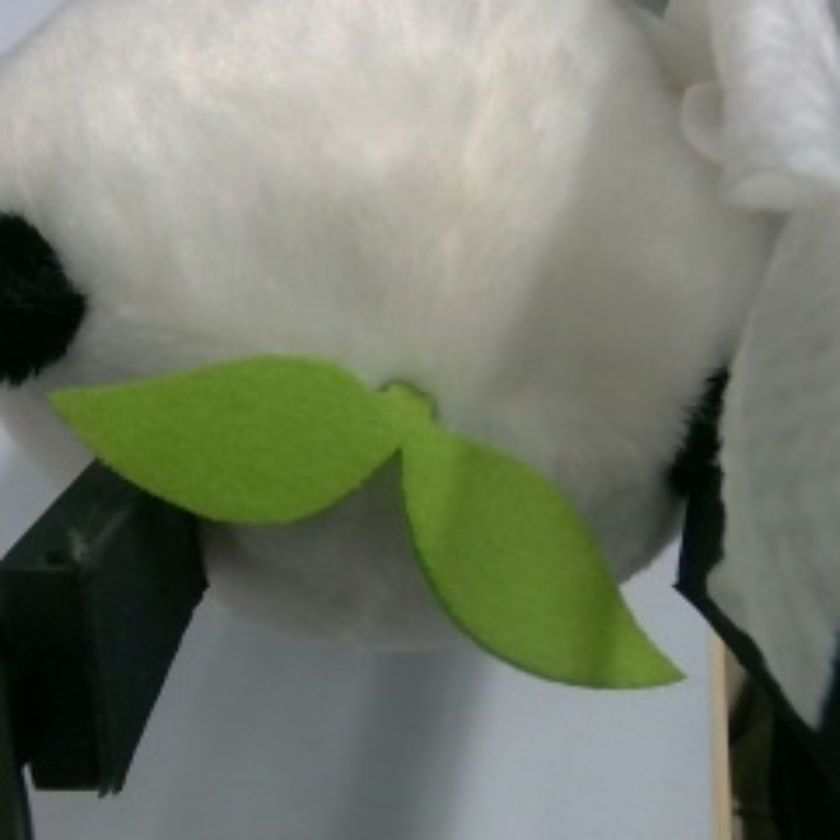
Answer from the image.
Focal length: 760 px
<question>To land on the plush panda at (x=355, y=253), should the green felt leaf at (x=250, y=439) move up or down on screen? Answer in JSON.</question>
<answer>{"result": "up"}</answer>
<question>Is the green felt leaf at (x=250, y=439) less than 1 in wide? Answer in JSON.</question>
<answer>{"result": true}</answer>
